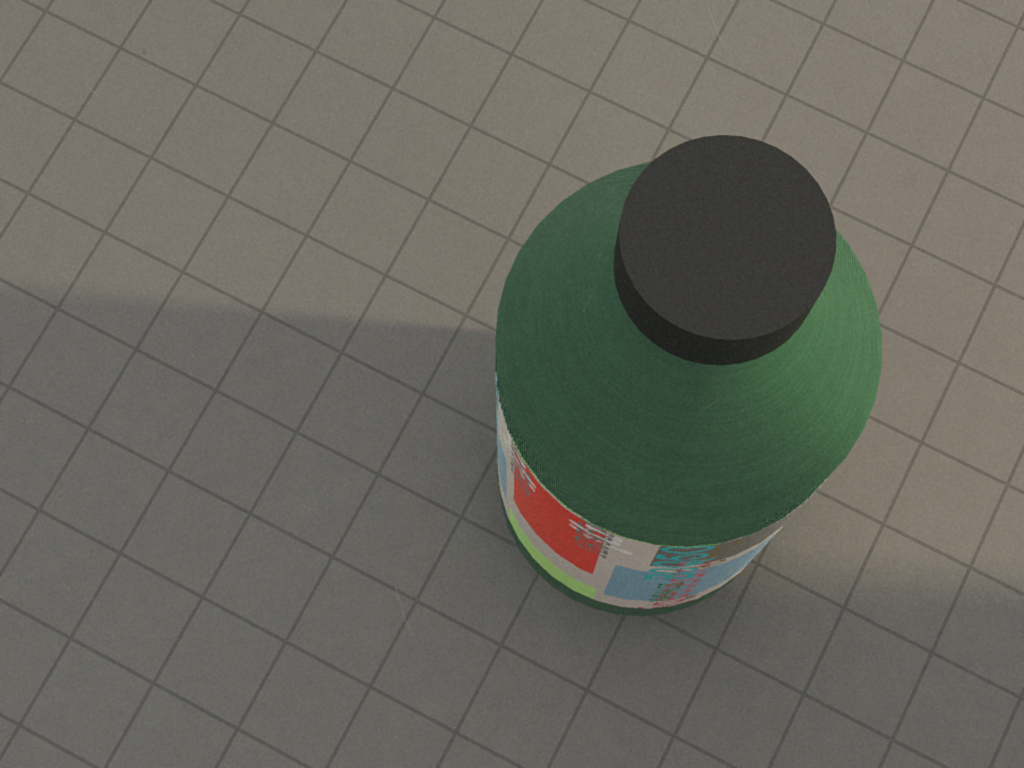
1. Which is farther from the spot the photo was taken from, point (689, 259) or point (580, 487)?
point (580, 487)
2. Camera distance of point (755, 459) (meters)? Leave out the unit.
0.258
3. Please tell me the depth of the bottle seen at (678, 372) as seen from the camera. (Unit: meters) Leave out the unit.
0.244
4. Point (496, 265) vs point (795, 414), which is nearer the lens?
point (795, 414)
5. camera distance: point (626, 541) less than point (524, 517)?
yes
